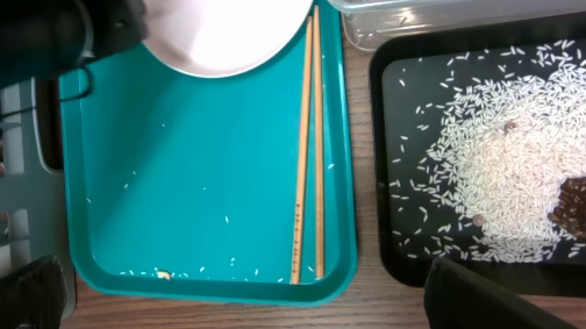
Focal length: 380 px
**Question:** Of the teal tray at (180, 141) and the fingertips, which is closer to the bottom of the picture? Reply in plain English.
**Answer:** The fingertips are closer to the bottom edge than the teal tray at (180, 141).

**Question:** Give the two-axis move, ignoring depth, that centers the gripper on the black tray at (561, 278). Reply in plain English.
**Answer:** Approximately 230 millimeters to the right and 134 millimeters down.

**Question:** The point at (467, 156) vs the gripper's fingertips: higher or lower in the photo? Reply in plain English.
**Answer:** In the photo, the point at (467, 156) appears higher than the gripper's fingertips.

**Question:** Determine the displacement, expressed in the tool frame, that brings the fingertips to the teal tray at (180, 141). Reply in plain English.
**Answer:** Measured from the fingertips in the gripper's frame, the teal tray at (180, 141) lies 65 millimeters to the left, 88 millimeters down and 272 millimeters forward.

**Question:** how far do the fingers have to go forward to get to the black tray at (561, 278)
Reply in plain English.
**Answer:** Around 135 millimeters to go.

